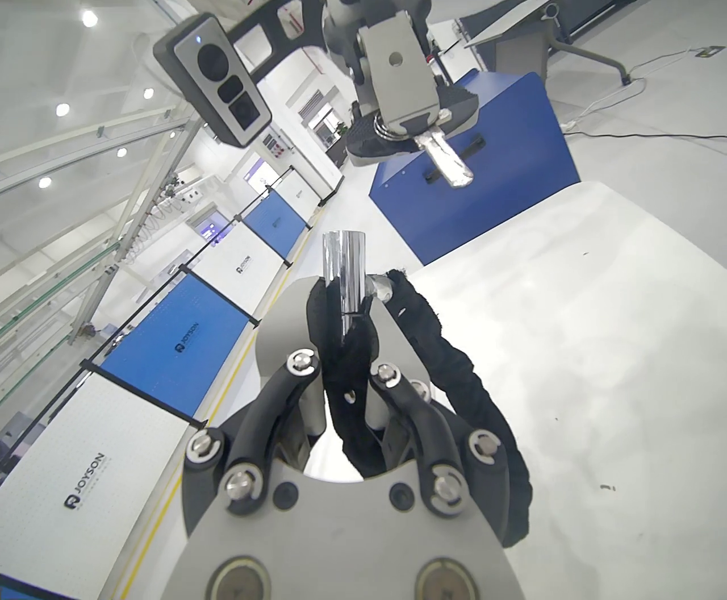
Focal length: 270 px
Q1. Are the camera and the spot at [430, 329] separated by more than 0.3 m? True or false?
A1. false

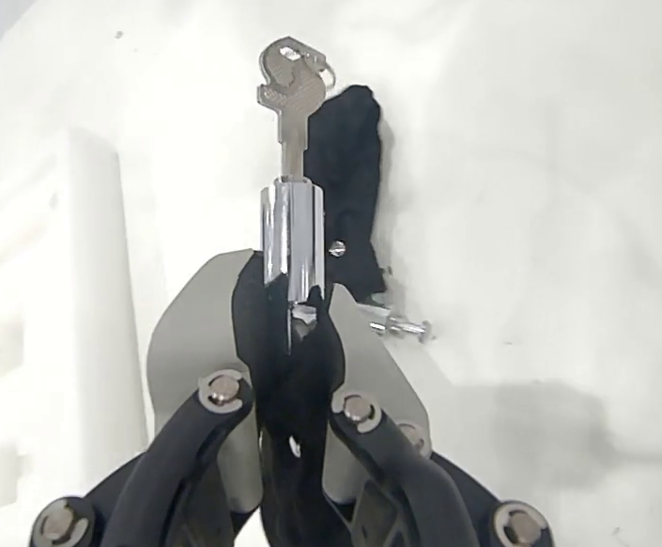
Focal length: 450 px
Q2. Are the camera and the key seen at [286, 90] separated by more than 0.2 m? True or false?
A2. false

